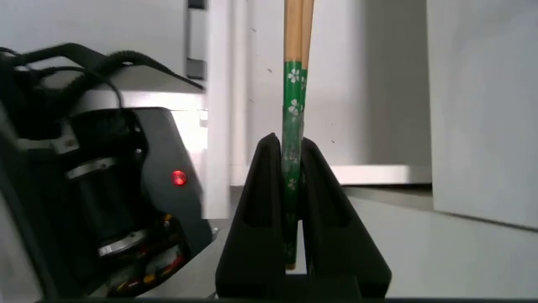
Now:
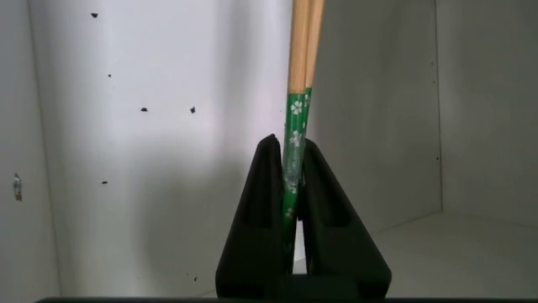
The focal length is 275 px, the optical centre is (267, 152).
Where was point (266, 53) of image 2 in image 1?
[334, 38]
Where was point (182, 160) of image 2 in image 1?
hidden
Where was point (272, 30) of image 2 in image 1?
[339, 26]
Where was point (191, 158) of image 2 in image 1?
hidden
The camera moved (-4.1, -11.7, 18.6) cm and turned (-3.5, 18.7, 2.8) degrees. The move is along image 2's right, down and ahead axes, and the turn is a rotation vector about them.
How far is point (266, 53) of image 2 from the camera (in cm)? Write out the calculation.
Same point in image 1: (334, 38)
Lens distortion: small
Without the rotation = (334, 38) rotated by (3.5, -18.7, -2.8) degrees = (237, 19)
Disparity in y = 19 - 53 = -34 px
Pixels from centre = 19 - 152 = -133 px
Depth = (focal length * move down - pixels from centre * move ahead) / disparity = (275 * (-11.7) - (-133) * 18.6) / (-34) = (-3217.5 - (-2473.8)) / (-34) = -743.7 / (-34) = 21.9 cm
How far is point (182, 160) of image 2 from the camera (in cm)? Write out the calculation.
Same point in image 1: hidden, so can't triangulate
Depth by eye ~ 19.0 cm
